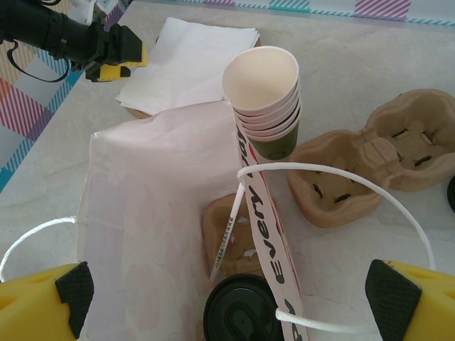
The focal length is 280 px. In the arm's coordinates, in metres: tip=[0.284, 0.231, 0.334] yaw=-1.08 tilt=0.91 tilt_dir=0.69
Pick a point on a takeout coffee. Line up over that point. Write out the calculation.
Takeout coffee: at (238, 312)
Where the gripper would land: (288, 293)
Offset right in the image ≈ -0.041 m
Offset up in the image ≈ -0.020 m
Image right, in the arm's axes = (cos(yaw), sin(yaw)) = (cos(-1.08), sin(-1.08)) = (0.471, -0.882)
Image up, in the arm's axes = (-sin(yaw), cos(yaw)) = (0.882, 0.471)
Move = offset right · image right + offset up · image up = -0.041 · (0.471, -0.882) + (-0.020) · (0.882, 0.471) = (-0.037, 0.027) m
New position = tip + move = (0.284, 0.231) + (-0.037, 0.027) = (0.247, 0.258) m
Length of the move = √((-0.037)² + 0.027²) = 0.046 m
Lined up before the move (within 0.02 m)? 0.046 ≥ 0.02, so no
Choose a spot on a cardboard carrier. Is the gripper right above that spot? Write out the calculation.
Cardboard carrier: at (216, 226)
Where the gripper would land: (288, 293)
Offset right in the image ≈ -0.088 m
Offset up in the image ≈ 0.087 m
Image right, in the arm's axes = (cos(yaw), sin(yaw)) = (cos(-1.08), sin(-1.08)) = (0.471, -0.882)
Image up, in the arm's axes = (-sin(yaw), cos(yaw)) = (0.882, 0.471)
Move = offset right · image right + offset up · image up = -0.088 · (0.471, -0.882) + 0.087 · (0.882, 0.471) = (0.035, 0.119) m
New position = tip + move = (0.284, 0.231) + (0.035, 0.119) = (0.319, 0.350) m
Length of the move = √(0.035² + 0.119²) = 0.124 m
Lined up (within 0.02 m)? 0.124 ≥ 0.02, so no
